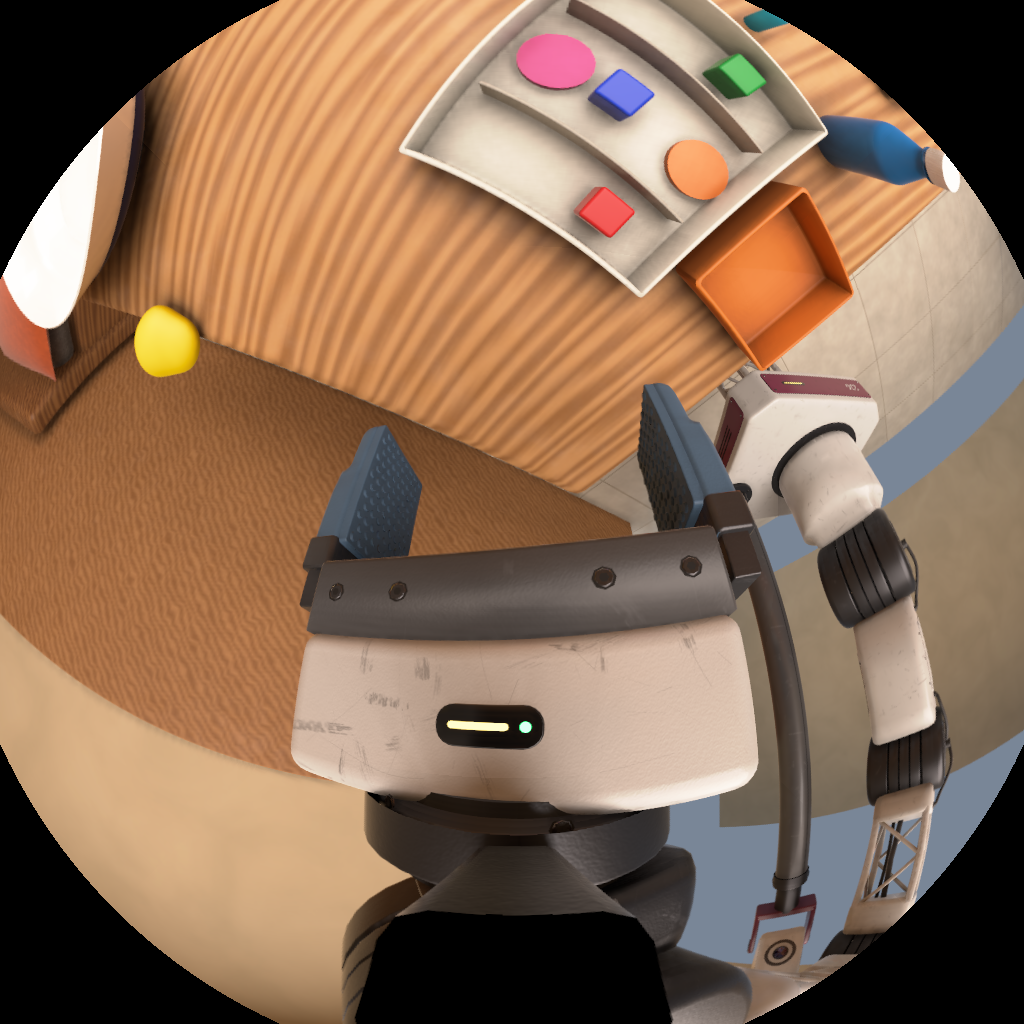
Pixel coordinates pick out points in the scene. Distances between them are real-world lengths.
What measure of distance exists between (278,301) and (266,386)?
1.020 meters

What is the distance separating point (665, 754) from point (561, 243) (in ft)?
0.981

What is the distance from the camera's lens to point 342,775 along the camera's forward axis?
0.047 m

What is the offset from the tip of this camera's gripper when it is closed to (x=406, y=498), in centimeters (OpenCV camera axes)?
(-4.5, 2.3, 0.5)

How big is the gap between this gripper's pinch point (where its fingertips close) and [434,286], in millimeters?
205

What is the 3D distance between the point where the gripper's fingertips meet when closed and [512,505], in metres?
1.246

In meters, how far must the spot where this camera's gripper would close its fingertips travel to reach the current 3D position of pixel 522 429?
0.251

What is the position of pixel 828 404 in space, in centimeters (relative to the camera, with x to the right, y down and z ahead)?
(50.0, -17.0, 34.9)

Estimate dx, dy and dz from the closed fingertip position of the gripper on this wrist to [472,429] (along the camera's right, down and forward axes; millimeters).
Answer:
(-47, -64, 243)

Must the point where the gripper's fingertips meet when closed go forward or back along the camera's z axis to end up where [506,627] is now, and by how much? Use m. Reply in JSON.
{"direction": "back", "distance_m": 0.068}

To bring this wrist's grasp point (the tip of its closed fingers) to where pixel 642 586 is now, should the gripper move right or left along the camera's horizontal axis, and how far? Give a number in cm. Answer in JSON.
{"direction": "right", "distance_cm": 2.2}

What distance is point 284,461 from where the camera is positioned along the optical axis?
0.886 meters

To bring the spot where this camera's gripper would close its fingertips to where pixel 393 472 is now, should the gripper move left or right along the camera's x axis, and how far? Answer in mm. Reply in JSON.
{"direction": "left", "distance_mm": 48}

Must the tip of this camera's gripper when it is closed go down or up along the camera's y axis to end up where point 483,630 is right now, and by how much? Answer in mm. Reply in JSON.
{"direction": "down", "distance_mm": 51}

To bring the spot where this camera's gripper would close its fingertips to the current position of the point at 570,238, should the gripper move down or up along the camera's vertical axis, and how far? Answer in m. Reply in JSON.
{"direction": "up", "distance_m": 0.152}

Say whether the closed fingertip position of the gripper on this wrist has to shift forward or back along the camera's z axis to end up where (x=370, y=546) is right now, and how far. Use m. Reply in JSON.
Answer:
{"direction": "back", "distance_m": 0.024}

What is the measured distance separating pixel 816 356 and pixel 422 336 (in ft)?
5.038

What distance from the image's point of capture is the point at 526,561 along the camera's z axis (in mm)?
68

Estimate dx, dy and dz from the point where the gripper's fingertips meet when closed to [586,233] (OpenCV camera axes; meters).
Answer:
(0.055, -0.185, 0.066)

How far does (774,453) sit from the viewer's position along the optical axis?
448 millimetres
